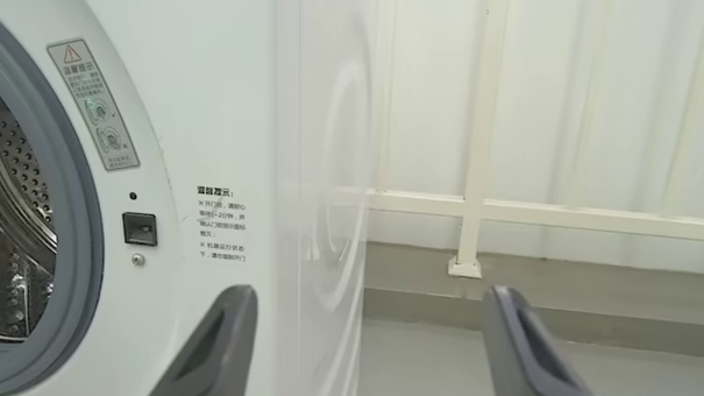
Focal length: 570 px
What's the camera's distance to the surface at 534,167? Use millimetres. 1222 millimetres
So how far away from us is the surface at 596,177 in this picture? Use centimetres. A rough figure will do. 121 centimetres
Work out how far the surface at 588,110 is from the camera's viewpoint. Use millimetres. 1139 millimetres
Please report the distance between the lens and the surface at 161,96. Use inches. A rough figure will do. 13 inches
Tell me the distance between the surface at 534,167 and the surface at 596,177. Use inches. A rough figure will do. 5 inches
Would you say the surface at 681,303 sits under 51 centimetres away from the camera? Nope
